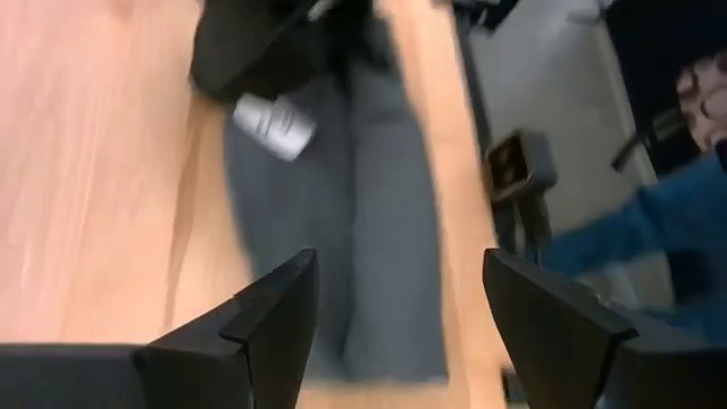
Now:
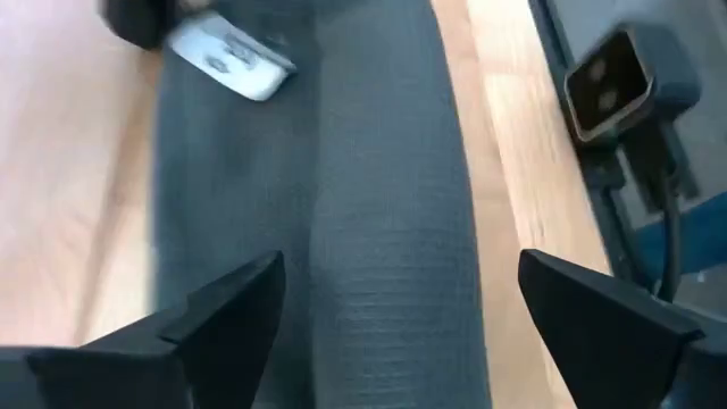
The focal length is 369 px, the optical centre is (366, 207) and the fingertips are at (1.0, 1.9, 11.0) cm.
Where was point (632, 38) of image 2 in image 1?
[521, 142]
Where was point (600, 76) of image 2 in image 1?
[505, 159]
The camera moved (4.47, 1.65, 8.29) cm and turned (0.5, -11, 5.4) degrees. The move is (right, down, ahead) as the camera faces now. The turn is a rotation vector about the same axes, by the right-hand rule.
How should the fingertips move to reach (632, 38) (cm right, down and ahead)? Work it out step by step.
Same point in image 1: (521, 142)
Lens distortion: small
Corrected for the turn = (521, 142) rotated by (-0.5, 11, -5.4) degrees = (605, 119)
Shift in y = 119 - 38 = 81 px
Pixels from centre = 119 - 207 = -88 px
Depth = (focal length * move down - pixels from centre * move ahead) / shift = (369 * 1.65 - (-88) * 8.29) / 81 = (608.85 - (-729.52)) / 81 = 1338.37 / 81 = 16.5 cm
Right of the camera: about 12.1 cm
Down from the camera: about -7.7 cm
From the fingertips = (right, down, depth) - fingertips = (12.1, -7.7, 16.5) - (1.0, 1.9, 11.0) = (11.1, -9.6, 5.5) cm
Would closing now pinch that exact spot? no
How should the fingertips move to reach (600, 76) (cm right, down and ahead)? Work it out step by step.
Same point in image 1: (505, 159)
Lens distortion: small
Corrected for the turn = (505, 159) rotated by (-0.5, 11, -5.4) degrees = (587, 140)
Shift in y = 140 - 76 = 64 px
Pixels from centre = 140 - 207 = -67 px
Depth = (focal length * move down - pixels from centre * move ahead) / shift = (369 * 1.65 - (-67) * 8.29) / 64 = (608.85 - (-555.43)) / 64 = 1164.28 / 64 = 18.2 cm
Right of the camera = (x - centre x) * depth / focal length = (600 - 366) * 18.2 / 369 = 11.5 cm
Down from the camera = (y - centre y) * depth / focal length = (76 - 207) * 18.2 / 369 = -6.5 cm
From the fingertips = (right, down, depth) - fingertips = (11.5, -6.5, 18.2) - (1.0, 1.9, 11.0) = (10.5, -8.4, 7.2) cm
Would closing now pinch that exact spot? no
